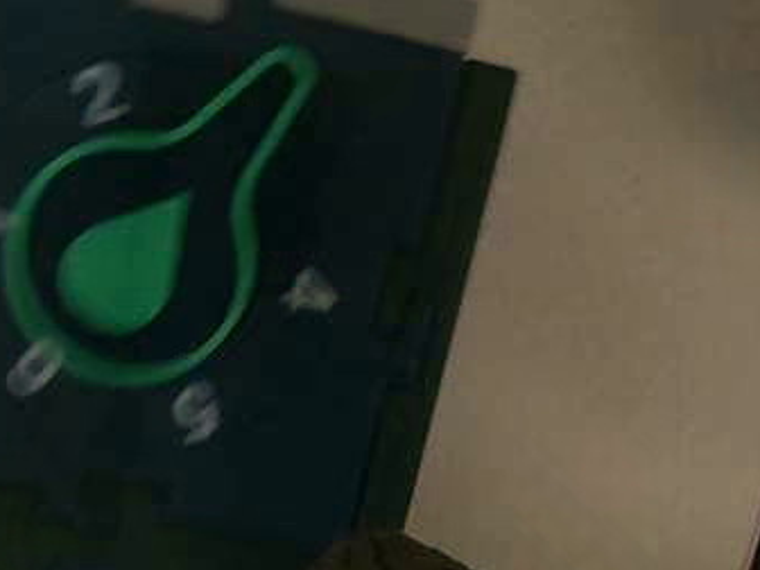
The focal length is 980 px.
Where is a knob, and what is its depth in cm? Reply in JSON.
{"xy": [139, 258], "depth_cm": 16.3}
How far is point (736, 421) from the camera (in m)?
0.283
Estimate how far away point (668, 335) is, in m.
0.277
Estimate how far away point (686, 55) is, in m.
0.264
